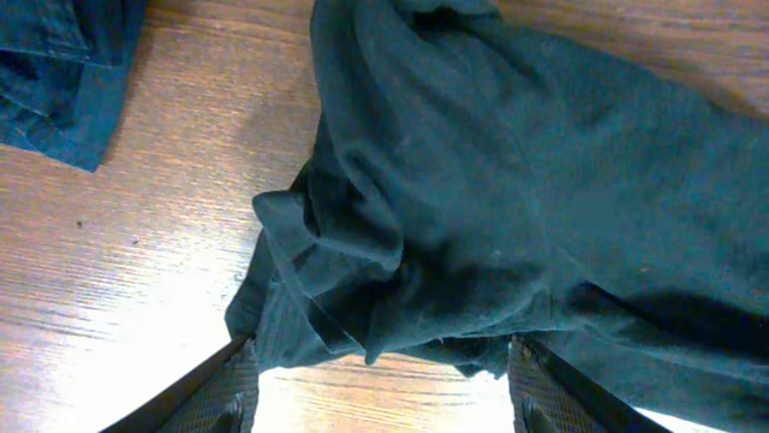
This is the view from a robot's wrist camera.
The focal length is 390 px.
Operator question: how far should I jog the arm left/right and up/down to center on the black cloth at pixel x=526, y=196? No need to be exact.

Go 0.06 metres right and 0.01 metres up.

What's the spacing between the jaw tips and the dark cloth at pixel x=67, y=37? No need to be exact.

About 0.14 metres from the dark cloth at pixel x=67, y=37.

Given the gripper's current pointing direction, how far ahead of the fingertips is the black cloth at pixel x=526, y=196? No need to be exact.

Around 0.08 metres to go.

